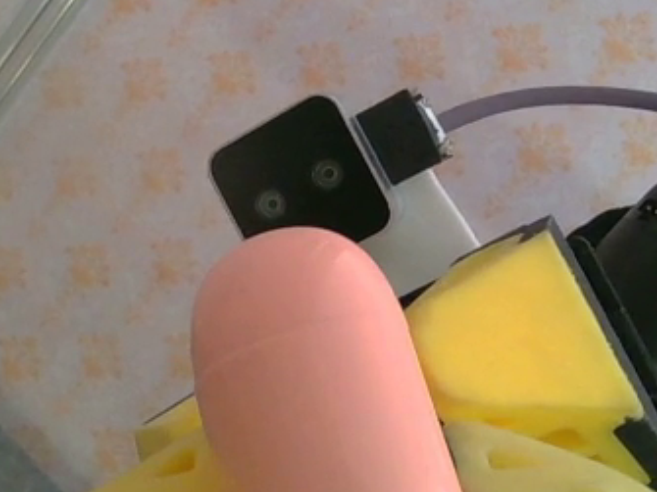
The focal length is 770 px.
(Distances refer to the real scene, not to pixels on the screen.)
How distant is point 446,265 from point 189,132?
1.968 ft

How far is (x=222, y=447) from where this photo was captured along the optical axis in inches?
2.72

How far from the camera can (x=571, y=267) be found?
13.0 centimetres

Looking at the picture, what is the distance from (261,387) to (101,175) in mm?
769

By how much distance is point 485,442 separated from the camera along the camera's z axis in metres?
0.082

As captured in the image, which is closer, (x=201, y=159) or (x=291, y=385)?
(x=291, y=385)

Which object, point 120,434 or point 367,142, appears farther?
point 120,434

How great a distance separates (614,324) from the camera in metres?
0.181

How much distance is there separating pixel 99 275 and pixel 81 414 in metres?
0.142

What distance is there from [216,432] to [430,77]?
68.1 centimetres

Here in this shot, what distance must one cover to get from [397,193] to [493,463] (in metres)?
0.136

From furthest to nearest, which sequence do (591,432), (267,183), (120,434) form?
(120,434)
(267,183)
(591,432)

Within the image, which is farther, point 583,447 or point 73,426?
point 73,426

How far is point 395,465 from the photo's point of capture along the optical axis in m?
0.066

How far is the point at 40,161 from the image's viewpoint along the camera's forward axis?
812mm

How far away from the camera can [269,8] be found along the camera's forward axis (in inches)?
29.64

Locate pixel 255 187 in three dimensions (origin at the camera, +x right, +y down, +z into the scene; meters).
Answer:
(-0.019, -0.016, 0.208)

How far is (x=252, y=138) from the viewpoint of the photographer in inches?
8.14

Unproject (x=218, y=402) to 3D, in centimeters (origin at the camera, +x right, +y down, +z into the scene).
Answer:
(-1.0, 1.4, 6.9)

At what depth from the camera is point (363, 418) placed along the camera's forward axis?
2.62 inches

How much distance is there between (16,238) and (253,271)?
0.813m

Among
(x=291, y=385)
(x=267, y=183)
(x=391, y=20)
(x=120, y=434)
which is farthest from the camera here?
(x=120, y=434)

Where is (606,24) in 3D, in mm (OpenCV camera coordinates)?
(254, -202, 681)
